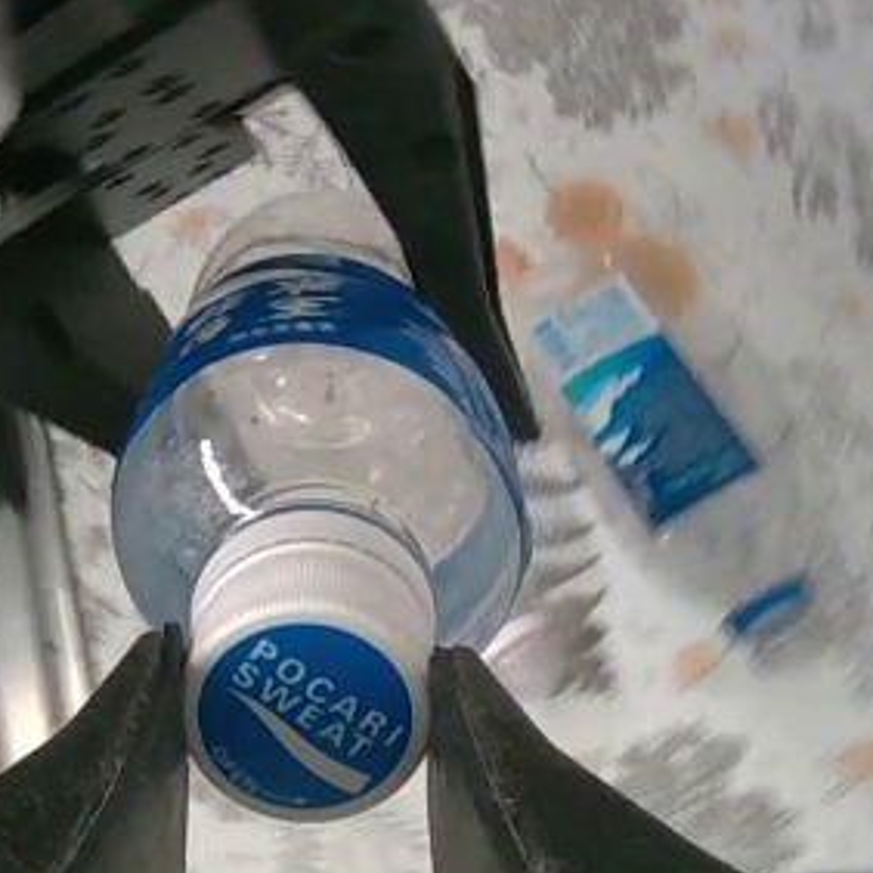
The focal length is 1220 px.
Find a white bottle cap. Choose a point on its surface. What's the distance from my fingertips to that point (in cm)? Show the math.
Where the fingertips would meet: pixel (316, 666), depth ≈ 14.9 cm
White bottle cap: pixel (314, 605), depth ≈ 13.4 cm
Forward = object depth - fingertip depth = 13.4 - 14.9 = -1.5 cm
Right of the fingertips ≈ 0.0 cm
Down from the fingertips ≈ -0.9 cm
Total distance = √(forward² + right² + down²) = √((-1.5)² + 0.0² + (-0.9)²) = 1.7 cm
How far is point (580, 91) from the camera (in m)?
0.523
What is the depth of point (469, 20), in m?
0.556
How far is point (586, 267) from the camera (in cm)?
49.1
